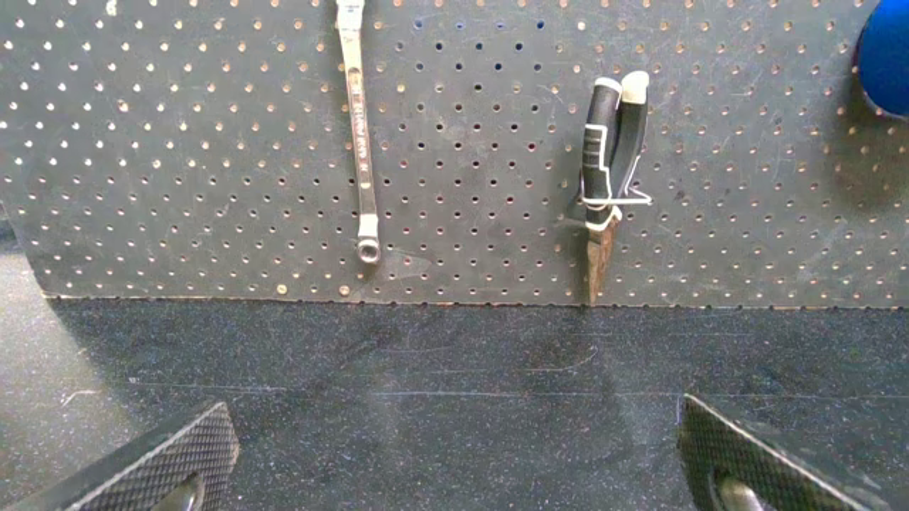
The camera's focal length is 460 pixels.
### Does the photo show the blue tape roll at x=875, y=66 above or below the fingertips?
In the photo, the blue tape roll at x=875, y=66 is above the fingertips.

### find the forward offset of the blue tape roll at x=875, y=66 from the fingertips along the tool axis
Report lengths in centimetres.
The remaining forward travel before the fingers are even with the blue tape roll at x=875, y=66 is 25.9 centimetres.

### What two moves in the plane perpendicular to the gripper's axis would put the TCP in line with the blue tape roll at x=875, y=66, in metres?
The sideways and vertical offset from the gripper's axis to the blue tape roll at x=875, y=66 is 0.255 metres right and 0.053 metres up.

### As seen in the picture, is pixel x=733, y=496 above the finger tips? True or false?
False.

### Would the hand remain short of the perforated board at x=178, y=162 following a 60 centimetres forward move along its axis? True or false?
false

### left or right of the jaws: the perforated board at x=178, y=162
To grasp the perforated board at x=178, y=162, the jaws have to slide left.

